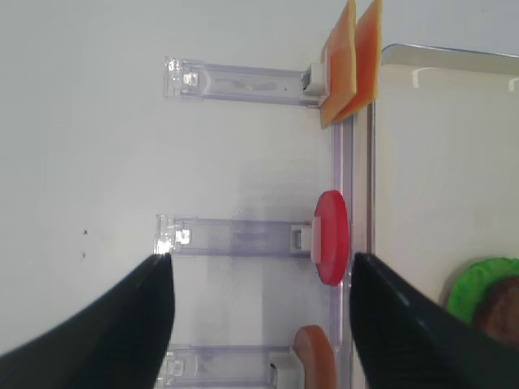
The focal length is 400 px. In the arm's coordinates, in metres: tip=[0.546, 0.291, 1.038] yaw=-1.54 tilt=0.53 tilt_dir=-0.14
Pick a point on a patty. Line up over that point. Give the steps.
Patty: pixel (496, 315)
Going straight down, the gripper lands at: (233, 246)
Error right in the image ~ 0.233 m
Error up in the image ~ -0.062 m
Image right, in the arm's axes = (cos(yaw), sin(yaw)) = (cos(-1.54), sin(-1.54)) = (0.031, -1.000)
Image up, in the arm's axes = (-sin(yaw), cos(yaw)) = (1.000, 0.031)
Move = error right * image right + error up * image up = 0.233 * (0.031, -1.000) + (-0.062) * (1.000, 0.031) = (-0.055, -0.235) m
Goal = tip + move = (0.546, 0.291) + (-0.055, -0.235) = (0.491, 0.056) m
Length of the move = sqrt((-0.055)**2 + (-0.235)**2) = 0.241 m
Already lined up (within 0.02 m)? 0.241 >= 0.02, so no
